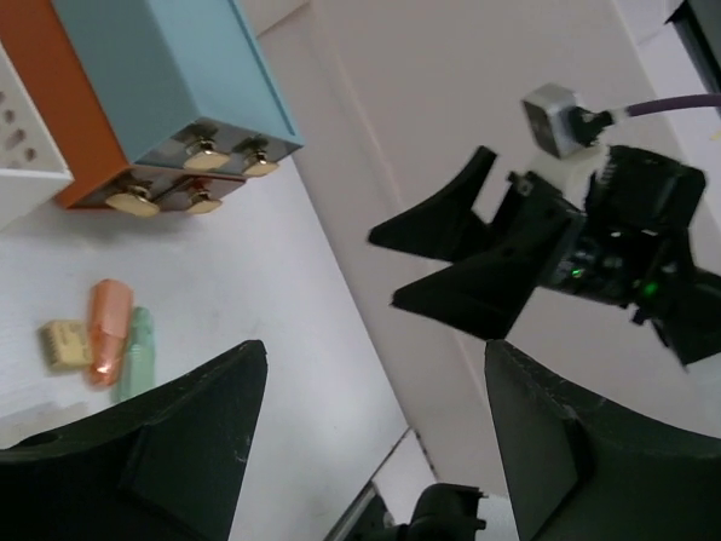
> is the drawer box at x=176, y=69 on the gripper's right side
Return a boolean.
False
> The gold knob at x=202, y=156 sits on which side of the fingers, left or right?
Left
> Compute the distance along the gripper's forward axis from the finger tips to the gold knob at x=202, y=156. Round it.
Around 22 centimeters
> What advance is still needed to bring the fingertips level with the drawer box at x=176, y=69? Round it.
Around 23 centimeters
